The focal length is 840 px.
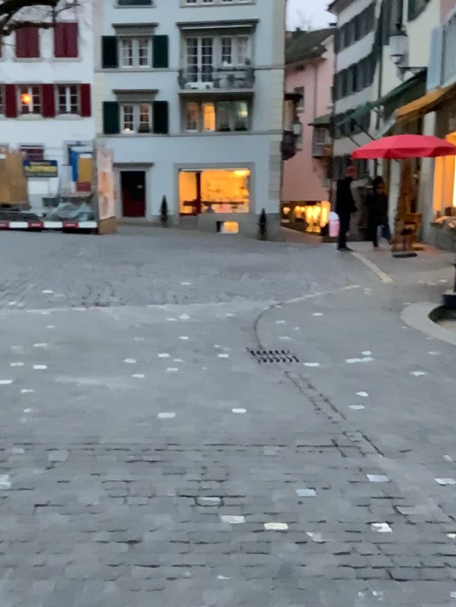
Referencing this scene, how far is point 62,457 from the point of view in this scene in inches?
164

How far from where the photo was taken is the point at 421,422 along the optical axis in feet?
16.4

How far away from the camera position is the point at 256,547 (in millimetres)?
3187

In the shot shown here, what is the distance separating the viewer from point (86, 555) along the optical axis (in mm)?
3032

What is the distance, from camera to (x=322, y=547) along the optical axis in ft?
10.5

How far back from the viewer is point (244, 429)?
4768mm

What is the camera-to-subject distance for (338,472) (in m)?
4.11
